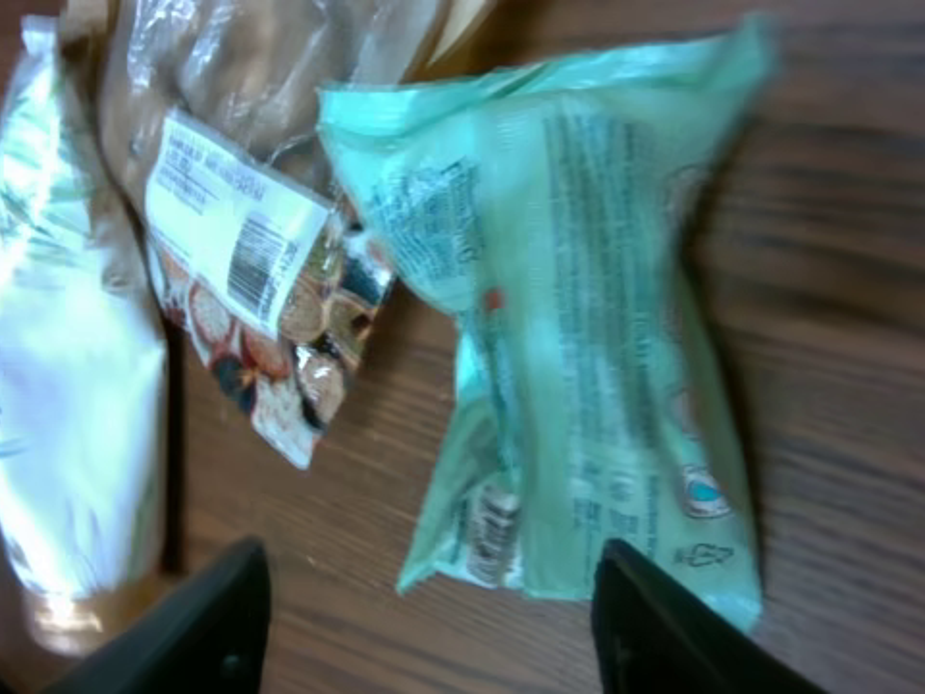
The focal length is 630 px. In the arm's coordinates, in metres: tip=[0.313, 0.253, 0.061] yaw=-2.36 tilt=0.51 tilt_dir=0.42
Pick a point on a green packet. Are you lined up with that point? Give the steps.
Green packet: at (523, 172)
Spot straight below the gripper: (517, 472)
Gap right in the image ~ 0.001 m
Gap up in the image ~ 0.059 m
Image right, in the arm's axes = (cos(yaw), sin(yaw)) = (cos(-2.36), sin(-2.36)) = (-0.710, -0.704)
Image up, in the arm's axes = (-sin(yaw), cos(yaw)) = (0.704, -0.710)
Move = gap right * image right + gap up * image up = 0.001 * (-0.710, -0.704) + 0.059 * (0.704, -0.710) = (0.041, -0.043) m
New position = tip + move = (0.313, 0.253) + (0.041, -0.043) = (0.354, 0.210) m
Distance to move = sqrt(0.041**2 + (-0.043)**2) = 0.059 m
Lined up (within 0.02 m)? 0.059 >= 0.02, so no
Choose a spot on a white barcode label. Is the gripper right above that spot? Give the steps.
White barcode label: at (236, 218)
Spot straight below the gripper: (517, 472)
Gap right in the image ~ -0.077 m
Gap up in the image ~ 0.048 m
Image right, in the arm's axes = (cos(yaw), sin(yaw)) = (cos(-2.36), sin(-2.36)) = (-0.710, -0.704)
Image up, in the arm's axes = (-sin(yaw), cos(yaw)) = (0.704, -0.710)
Move = gap right * image right + gap up * image up = -0.077 * (-0.710, -0.704) + 0.048 * (0.704, -0.710) = (0.088, 0.020) m
New position = tip + move = (0.313, 0.253) + (0.088, 0.020) = (0.401, 0.273) m
Distance to move = sqrt(0.088**2 + 0.020**2) = 0.090 m
Lined up (within 0.02 m)? 0.090 >= 0.02, so no
